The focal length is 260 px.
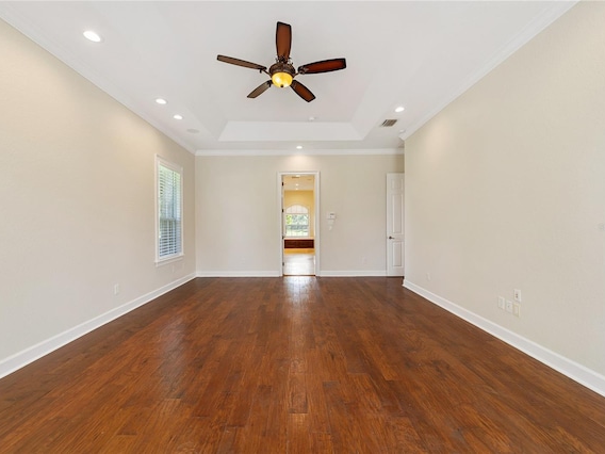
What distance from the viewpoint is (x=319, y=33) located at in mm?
2666

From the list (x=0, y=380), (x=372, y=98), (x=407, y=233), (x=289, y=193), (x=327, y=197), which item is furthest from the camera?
(x=289, y=193)

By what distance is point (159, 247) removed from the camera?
4.28 meters

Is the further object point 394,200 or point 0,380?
point 394,200

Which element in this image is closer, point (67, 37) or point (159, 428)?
point (159, 428)

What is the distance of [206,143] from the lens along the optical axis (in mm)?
5307

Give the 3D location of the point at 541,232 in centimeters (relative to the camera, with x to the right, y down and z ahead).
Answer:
(201, 5, 224)

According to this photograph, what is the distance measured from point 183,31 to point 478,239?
3806 mm

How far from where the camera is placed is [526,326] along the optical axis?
2.39 m

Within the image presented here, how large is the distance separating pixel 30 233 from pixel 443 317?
173 inches

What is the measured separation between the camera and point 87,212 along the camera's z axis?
2779 mm

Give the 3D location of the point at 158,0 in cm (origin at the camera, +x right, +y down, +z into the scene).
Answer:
(-121, -189, 213)

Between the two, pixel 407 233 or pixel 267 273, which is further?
pixel 267 273

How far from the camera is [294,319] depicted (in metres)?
3.22

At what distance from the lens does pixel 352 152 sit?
5900 millimetres

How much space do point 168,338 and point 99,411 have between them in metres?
1.05

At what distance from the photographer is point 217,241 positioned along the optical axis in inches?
233

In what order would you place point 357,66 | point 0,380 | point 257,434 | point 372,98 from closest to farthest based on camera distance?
point 257,434 < point 0,380 < point 357,66 < point 372,98

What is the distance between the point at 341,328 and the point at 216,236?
12.9ft

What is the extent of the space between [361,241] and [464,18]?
427 cm

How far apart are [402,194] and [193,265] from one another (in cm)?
495

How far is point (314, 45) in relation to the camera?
2849 mm

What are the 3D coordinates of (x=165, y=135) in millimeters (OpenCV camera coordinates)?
(-2421, -1602, 4510)
